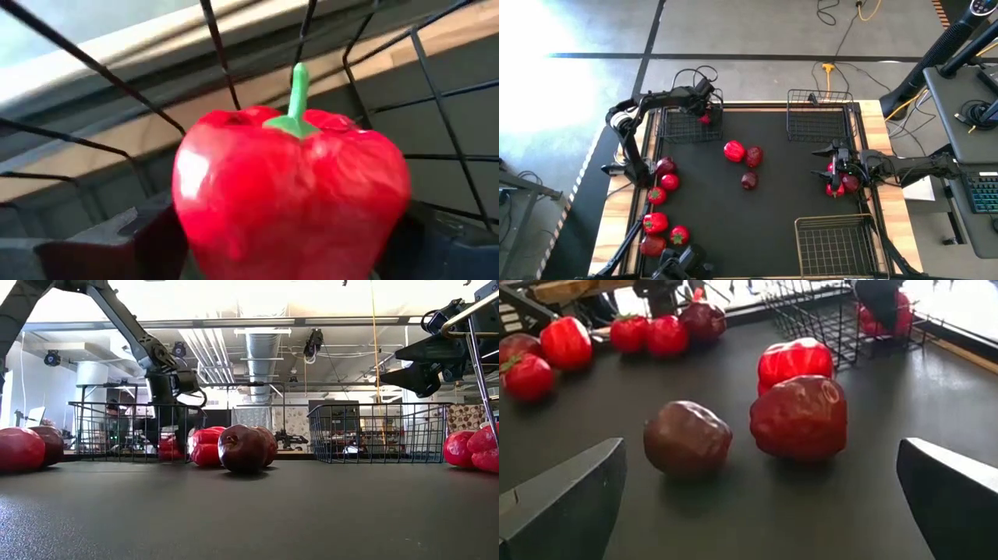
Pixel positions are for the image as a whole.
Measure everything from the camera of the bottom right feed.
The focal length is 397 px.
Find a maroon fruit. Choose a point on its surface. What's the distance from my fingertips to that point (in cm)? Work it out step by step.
Where the fingertips would meet: pixel (776, 463), depth ≈ 10.9 cm
Maroon fruit: pixel (687, 439), depth ≈ 34.3 cm
Forward = object depth − fingertip depth = 34.3 − 10.9 = 23.4 cm
Right of the fingertips ≈ -5.3 cm
Down from the fingertips ≈ 1.9 cm
Distance = √(forward² + right² + down²) = √(23.4² + (-5.3)² + 1.9²) = 24.1 cm
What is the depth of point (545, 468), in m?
0.42
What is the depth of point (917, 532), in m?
0.28
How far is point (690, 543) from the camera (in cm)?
30.1
